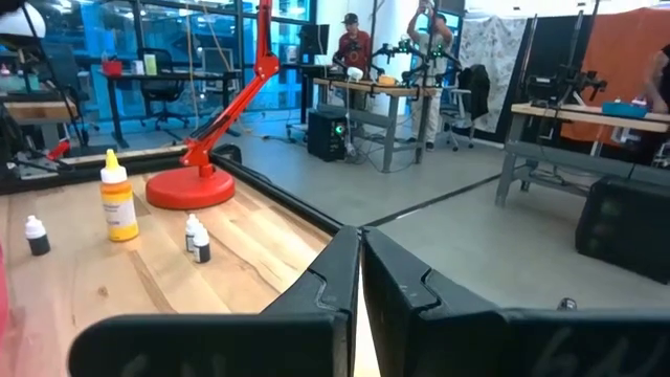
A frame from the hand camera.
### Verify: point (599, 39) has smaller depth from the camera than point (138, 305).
No

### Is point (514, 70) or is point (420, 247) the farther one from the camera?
Point (514, 70)

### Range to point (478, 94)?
371 cm

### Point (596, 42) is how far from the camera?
289 cm

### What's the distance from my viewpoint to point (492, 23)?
360 cm

